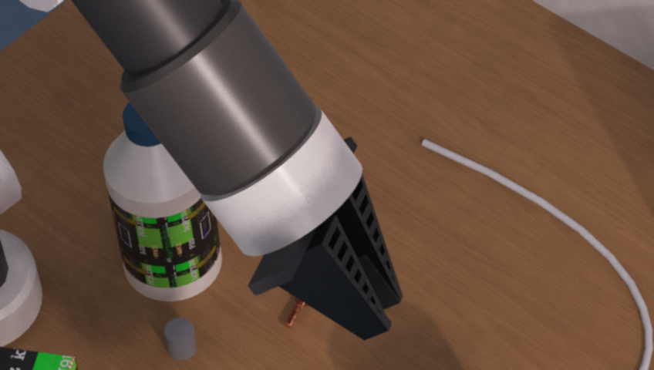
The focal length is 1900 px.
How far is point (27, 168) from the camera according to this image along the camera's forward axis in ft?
4.32

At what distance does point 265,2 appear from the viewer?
4.621 ft

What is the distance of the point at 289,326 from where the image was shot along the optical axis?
3.997 ft

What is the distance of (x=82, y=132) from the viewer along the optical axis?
1336mm

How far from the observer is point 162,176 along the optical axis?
45.54 inches

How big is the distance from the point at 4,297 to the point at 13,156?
151 mm

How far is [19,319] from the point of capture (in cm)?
121.4

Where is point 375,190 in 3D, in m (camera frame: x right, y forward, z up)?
(0.033, 1.293, -0.004)

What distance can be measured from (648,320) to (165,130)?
54.2 cm

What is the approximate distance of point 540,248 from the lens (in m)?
1.26

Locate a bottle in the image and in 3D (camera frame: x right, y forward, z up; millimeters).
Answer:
[159, 216], at (-103, 1172, -20)

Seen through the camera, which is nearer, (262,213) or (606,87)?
(262,213)

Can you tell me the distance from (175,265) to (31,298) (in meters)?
0.10

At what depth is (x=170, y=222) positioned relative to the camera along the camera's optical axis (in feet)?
3.87

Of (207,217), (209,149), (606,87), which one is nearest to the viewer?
(209,149)

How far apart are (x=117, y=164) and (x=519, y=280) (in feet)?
0.90

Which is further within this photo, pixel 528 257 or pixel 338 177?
pixel 528 257

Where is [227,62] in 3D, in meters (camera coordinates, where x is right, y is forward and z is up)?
(-0.039, 0.742, 0.048)
